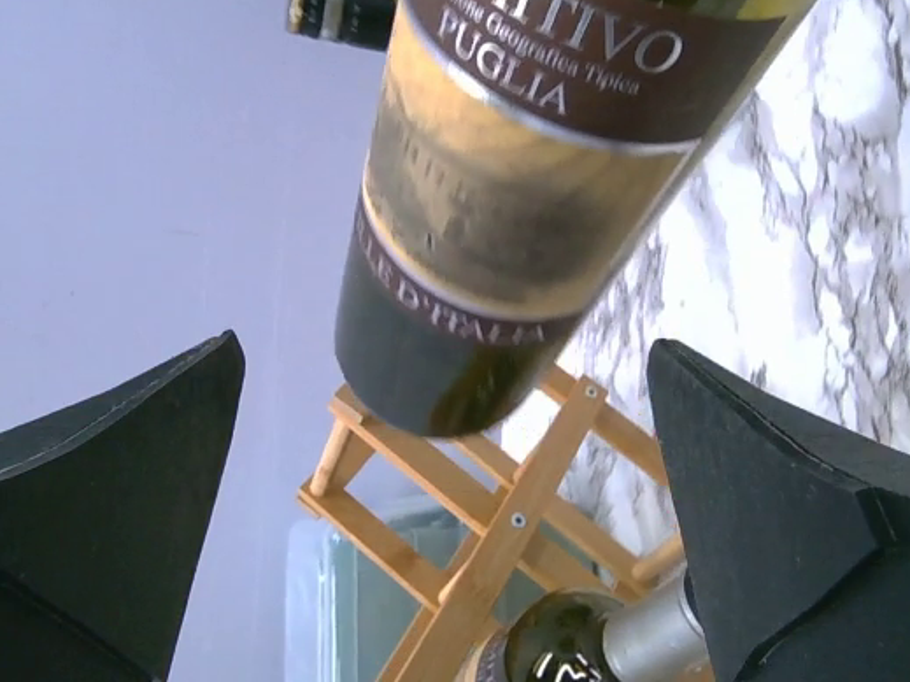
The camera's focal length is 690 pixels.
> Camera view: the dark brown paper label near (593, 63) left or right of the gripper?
right
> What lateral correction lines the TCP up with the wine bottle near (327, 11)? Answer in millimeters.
left 68 millimeters
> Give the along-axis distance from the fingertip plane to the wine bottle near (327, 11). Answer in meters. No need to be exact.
roughly 0.24 meters
